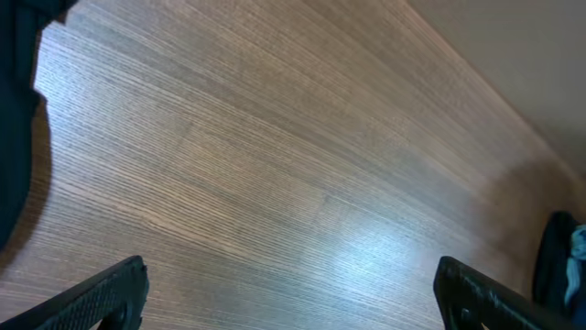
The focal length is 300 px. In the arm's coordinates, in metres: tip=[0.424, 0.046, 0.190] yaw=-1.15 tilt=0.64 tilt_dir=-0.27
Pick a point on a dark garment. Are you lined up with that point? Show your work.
Dark garment: pixel (21, 100)
Where the gripper would land if it went straight down: (199, 203)
Offset right in the picture ≈ -0.126 m
Offset up in the picture ≈ 0.081 m
Picture right, in the arm's axes = (cos(yaw), sin(yaw)) = (cos(-1.15), sin(-1.15)) = (0.408, -0.913)
Picture up, in the arm's axes = (-sin(yaw), cos(yaw)) = (0.913, 0.408)
Move = offset right × picture right + offset up × picture up = -0.126 × (0.408, -0.913) + 0.081 × (0.913, 0.408) = (0.023, 0.148) m
Target = tip + move = (0.424, 0.046) + (0.023, 0.148) = (0.447, 0.194) m
Distance to move = √(0.023² + 0.148²) = 0.150 m
Lined up (within 0.02 m)? 0.150 ≥ 0.02, so no
